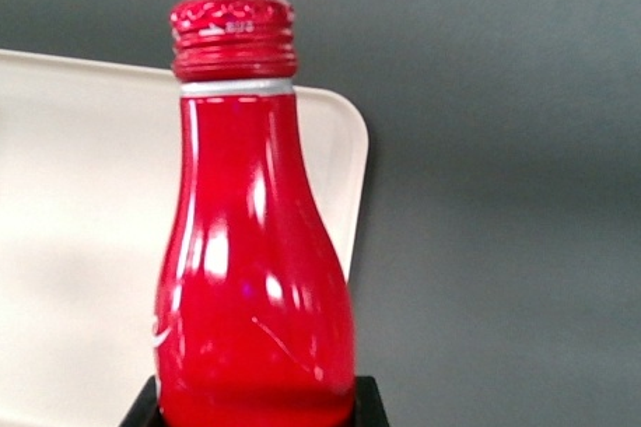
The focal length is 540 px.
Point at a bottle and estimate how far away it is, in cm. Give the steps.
Pixel: (252, 339)
Edge pixels: (161, 273), (341, 272)
Size in the image = sqrt((341 - 161)^2 + (273 - 272)^2) = 180 px
Actual size ≈ 3.9 cm
Depth = focal length * actual size / size in the image = 540 * 3.9 / 180 = 11.7 cm
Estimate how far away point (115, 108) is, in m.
0.38
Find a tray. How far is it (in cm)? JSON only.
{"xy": [38, 182], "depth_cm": 38.4}
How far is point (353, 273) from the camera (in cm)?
36.4
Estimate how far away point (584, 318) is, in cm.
35.0
